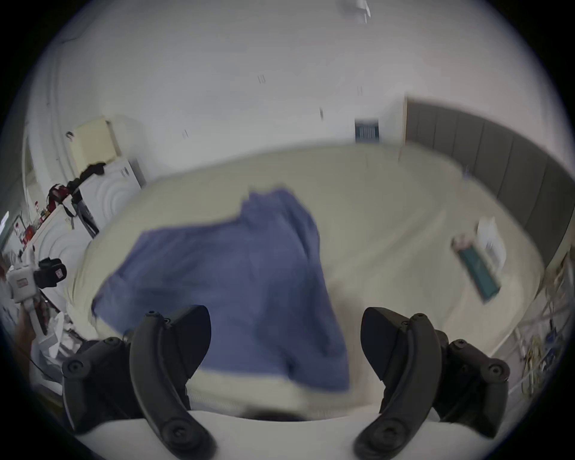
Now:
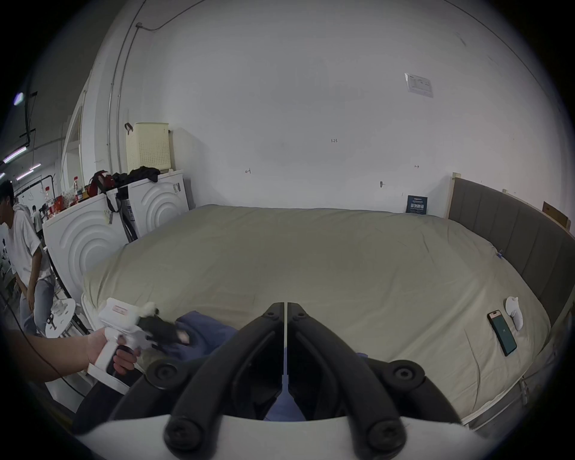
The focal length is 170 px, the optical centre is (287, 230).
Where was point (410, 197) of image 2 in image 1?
[357, 120]
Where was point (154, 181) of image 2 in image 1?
[102, 173]
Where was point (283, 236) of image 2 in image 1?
[211, 183]
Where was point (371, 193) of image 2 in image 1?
[312, 124]
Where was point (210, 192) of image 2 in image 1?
[157, 165]
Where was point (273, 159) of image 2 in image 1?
[205, 114]
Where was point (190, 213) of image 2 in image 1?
[141, 192]
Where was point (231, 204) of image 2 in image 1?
[177, 169]
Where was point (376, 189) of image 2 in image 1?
[317, 121]
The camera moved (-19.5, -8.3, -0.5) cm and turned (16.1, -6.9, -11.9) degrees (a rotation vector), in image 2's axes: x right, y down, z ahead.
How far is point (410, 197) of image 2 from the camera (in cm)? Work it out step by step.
Same point in image 1: (357, 120)
Lens distortion: too large to triangulate
Estimated depth ≈ 101.3 cm
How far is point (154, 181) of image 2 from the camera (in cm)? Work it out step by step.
Same point in image 1: (102, 173)
Lens distortion: too large to triangulate
Estimated depth ≈ 94.4 cm
